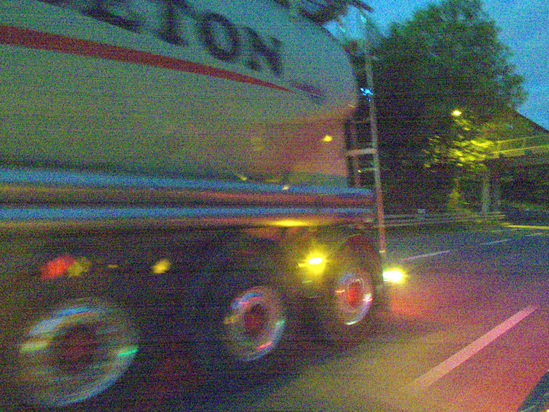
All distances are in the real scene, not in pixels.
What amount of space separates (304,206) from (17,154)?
221cm

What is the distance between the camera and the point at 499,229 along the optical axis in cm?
2058

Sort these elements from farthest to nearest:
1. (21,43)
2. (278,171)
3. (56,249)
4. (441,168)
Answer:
(441,168) → (278,171) → (56,249) → (21,43)

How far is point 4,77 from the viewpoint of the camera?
1843 mm

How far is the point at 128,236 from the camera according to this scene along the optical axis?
8.38 ft

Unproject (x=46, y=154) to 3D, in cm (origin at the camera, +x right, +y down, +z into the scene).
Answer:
(-133, -29, 203)

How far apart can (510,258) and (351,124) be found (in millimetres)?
8302

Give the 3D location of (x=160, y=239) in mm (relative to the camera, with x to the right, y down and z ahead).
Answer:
(-947, 264, 2863)

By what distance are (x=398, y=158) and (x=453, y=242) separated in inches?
324

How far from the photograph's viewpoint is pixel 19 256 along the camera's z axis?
2.26m

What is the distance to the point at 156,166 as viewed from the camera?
246cm

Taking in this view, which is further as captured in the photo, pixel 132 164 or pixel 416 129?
pixel 416 129

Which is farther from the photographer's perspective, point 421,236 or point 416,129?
point 416,129

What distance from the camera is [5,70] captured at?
1.84 meters

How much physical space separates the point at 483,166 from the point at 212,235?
27.5 metres

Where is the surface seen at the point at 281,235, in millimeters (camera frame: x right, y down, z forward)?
(76, 305, 3722)

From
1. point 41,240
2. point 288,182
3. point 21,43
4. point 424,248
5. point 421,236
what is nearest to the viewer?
point 21,43

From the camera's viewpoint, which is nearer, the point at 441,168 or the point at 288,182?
the point at 288,182

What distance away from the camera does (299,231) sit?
390 centimetres

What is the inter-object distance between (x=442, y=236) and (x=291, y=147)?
1556cm

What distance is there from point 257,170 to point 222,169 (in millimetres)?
439

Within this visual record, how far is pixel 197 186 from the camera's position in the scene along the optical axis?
255 cm

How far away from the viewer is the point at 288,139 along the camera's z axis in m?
3.20
